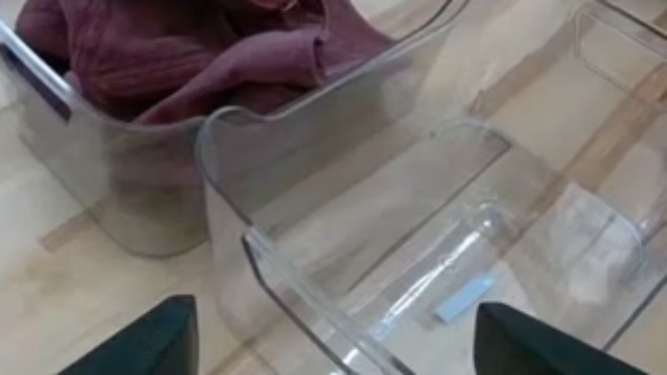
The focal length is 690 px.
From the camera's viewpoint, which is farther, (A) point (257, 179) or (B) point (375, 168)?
(B) point (375, 168)

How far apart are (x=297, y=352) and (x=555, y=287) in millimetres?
151

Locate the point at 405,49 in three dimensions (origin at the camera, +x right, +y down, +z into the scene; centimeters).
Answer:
(3.7, -7.2, 36.7)

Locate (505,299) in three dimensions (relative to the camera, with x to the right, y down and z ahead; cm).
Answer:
(9.1, 6.0, 37.2)

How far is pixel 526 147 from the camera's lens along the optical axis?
452 millimetres

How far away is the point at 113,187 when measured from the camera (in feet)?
1.071

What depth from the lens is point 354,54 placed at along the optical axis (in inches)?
16.77

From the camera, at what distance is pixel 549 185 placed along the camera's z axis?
43.4 cm

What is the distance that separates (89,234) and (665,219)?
1.114 ft

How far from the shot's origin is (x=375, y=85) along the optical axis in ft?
1.226

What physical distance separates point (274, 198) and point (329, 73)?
0.087 metres

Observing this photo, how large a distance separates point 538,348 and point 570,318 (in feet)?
0.993

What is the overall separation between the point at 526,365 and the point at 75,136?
10.75 inches

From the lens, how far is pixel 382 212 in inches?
15.61

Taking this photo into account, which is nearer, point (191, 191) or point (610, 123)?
point (191, 191)

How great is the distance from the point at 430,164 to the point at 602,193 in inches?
4.26

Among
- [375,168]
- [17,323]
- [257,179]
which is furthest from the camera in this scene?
[375,168]

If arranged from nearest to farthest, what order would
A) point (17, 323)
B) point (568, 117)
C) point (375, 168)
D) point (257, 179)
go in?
point (17, 323) < point (257, 179) < point (375, 168) < point (568, 117)

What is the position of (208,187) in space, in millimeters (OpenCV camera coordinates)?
(-49, 0, 267)

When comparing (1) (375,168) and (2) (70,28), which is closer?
(2) (70,28)

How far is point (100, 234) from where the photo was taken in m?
0.355

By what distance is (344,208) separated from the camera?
39.4 cm

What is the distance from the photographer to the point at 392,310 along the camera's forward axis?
35.6 centimetres
